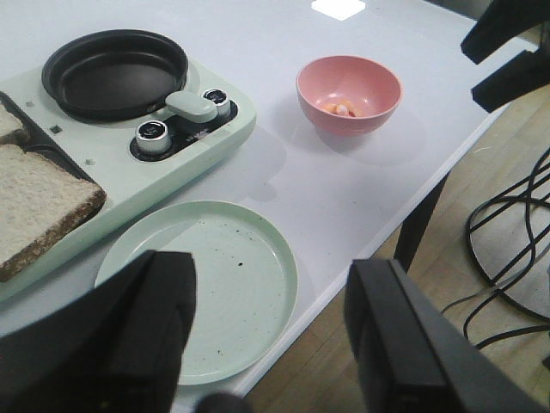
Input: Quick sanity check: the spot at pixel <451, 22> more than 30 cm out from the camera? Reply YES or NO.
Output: YES
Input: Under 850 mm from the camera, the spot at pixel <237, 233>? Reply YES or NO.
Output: YES
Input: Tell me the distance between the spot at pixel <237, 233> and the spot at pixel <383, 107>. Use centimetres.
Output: about 26.5 cm
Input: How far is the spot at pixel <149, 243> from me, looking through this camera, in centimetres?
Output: about 43.1 cm
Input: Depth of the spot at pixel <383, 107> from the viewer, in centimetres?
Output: about 56.0 cm
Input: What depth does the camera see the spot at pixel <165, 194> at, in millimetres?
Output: about 442 mm
